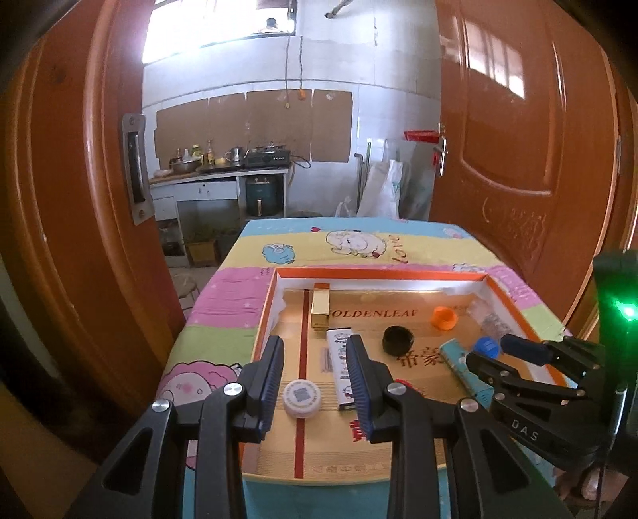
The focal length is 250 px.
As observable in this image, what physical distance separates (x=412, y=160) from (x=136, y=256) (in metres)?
2.171

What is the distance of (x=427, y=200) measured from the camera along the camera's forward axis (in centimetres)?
147.5

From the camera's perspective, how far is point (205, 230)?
189.1 cm

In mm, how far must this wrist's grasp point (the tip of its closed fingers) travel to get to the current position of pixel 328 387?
80

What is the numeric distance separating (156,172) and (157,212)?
37.3 centimetres

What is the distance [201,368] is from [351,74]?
90.05 inches

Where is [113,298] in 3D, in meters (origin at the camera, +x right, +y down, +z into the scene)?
(-0.161, 0.016, 0.144)

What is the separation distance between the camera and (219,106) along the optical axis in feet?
5.238

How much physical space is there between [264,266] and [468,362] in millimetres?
297

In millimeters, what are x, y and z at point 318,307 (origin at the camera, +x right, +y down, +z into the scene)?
(1, 29, 250)

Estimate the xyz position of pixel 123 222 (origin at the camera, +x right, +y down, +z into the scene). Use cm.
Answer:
(-15.7, -4.6, 14.8)

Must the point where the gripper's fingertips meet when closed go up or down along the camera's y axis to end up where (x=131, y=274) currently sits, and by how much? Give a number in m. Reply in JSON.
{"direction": "up", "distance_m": 0.039}

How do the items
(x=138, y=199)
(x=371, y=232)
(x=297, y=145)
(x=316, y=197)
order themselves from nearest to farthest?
1. (x=138, y=199)
2. (x=371, y=232)
3. (x=297, y=145)
4. (x=316, y=197)

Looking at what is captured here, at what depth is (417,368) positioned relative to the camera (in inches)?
8.00

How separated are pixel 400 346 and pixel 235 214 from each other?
1.866 metres

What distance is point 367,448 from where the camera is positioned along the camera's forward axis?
0.473 ft

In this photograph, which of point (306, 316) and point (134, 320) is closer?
point (134, 320)

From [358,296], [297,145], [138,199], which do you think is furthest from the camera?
[297,145]

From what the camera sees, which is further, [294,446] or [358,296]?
[358,296]

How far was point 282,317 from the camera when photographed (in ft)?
0.860

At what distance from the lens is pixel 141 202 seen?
174 mm

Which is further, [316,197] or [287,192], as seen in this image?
[316,197]

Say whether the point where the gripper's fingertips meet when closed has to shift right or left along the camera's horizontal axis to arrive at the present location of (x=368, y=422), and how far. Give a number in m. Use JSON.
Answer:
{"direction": "right", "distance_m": 0.017}

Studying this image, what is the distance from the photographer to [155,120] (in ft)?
5.076

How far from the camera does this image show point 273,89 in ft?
5.144

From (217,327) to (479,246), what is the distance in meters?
0.542

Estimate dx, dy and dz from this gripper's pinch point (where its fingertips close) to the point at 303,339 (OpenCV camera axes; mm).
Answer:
(-13, 25, 103)
